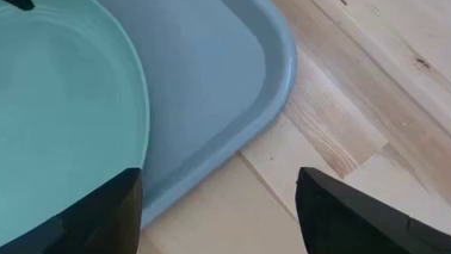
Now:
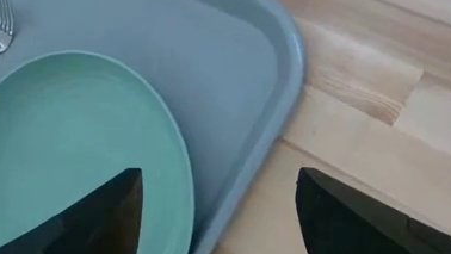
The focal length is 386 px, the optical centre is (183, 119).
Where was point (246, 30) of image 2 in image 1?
[247, 39]
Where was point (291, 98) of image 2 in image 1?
[266, 120]
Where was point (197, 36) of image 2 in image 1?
[199, 24]
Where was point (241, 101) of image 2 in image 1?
[216, 104]
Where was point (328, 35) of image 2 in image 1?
[319, 75]
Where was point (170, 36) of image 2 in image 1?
[172, 13]
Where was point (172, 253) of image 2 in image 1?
hidden
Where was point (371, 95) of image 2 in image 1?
[335, 145]
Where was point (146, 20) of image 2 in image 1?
out of view
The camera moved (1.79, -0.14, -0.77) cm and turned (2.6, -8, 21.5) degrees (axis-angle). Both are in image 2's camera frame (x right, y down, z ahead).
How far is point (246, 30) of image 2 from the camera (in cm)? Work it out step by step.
Match in image 1: (247, 39)
Lens distortion: small
With the camera's turn undone = (247, 39) rotated by (-2.6, 8, -21.5) degrees = (270, 27)
Disparity in x = 270 - 246 = 24 px
Pixels from centre = 270 - 183 = 87 px
Depth = (focal length * move right - pixels from centre * move ahead) / disparity = (386 * 1.79 - 87 * (-0.77)) / 24 = (690.94 - (-66.99)) / 24 = 757.93 / 24 = 31.6 cm
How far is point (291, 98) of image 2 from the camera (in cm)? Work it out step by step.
Match in image 1: (266, 120)
Lens distortion: small
With the camera's turn undone = (266, 120) rotated by (-2.6, 8, -21.5) degrees = (321, 96)
Disparity in x = 321 - 291 = 30 px
Pixels from centre = 321 - 183 = 138 px
Depth = (focal length * move right - pixels from centre * move ahead) / disparity = (386 * 1.79 - 138 * (-0.77)) / 30 = (690.94 - (-106.26)) / 30 = 797.2 / 30 = 26.6 cm
